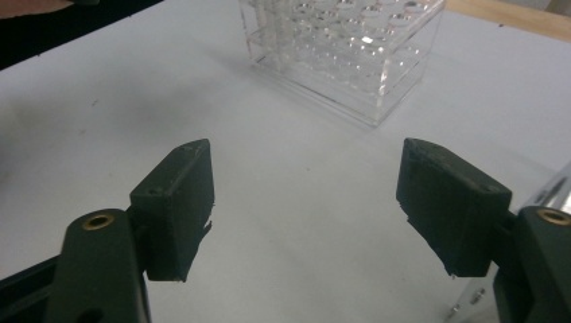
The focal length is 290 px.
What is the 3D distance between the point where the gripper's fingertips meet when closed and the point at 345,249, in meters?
0.092

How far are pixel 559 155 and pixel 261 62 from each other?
0.266 metres

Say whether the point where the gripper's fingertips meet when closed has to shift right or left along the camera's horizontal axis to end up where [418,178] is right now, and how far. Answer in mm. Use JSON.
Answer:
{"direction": "right", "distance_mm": 33}

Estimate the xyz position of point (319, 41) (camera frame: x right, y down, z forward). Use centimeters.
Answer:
(2.7, -9.5, 23.0)

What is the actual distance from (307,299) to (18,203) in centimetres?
23.4

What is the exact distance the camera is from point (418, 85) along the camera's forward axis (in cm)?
27.2

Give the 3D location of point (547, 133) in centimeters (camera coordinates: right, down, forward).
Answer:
(20.3, -2.1, 22.5)

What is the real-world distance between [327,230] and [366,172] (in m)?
0.055

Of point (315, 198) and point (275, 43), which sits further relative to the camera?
point (275, 43)

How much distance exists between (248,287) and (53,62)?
370 mm

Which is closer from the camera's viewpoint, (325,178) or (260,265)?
(260,265)

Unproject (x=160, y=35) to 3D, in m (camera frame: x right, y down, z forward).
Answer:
(-0.159, -0.161, 0.372)

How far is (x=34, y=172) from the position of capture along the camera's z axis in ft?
0.806

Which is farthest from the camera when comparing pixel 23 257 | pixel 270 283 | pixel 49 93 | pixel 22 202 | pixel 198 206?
pixel 49 93

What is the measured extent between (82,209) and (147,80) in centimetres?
15.6

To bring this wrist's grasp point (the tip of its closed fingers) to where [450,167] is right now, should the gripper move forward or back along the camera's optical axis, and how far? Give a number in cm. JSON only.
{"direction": "back", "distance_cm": 3.2}

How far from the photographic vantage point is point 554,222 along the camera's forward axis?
6.4 cm

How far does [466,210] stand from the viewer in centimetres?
7.4

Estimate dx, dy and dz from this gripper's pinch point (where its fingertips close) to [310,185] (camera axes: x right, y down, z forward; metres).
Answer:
(0.010, 0.011, 0.103)

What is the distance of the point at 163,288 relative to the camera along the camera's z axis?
17.9cm

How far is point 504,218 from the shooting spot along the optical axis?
0.236ft

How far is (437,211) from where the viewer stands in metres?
0.085

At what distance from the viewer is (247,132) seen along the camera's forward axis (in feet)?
0.833

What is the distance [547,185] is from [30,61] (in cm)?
53.6

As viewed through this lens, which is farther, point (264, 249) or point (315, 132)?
point (315, 132)

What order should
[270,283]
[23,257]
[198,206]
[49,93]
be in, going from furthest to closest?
[49,93], [23,257], [270,283], [198,206]

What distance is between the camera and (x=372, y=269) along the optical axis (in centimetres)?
17.5
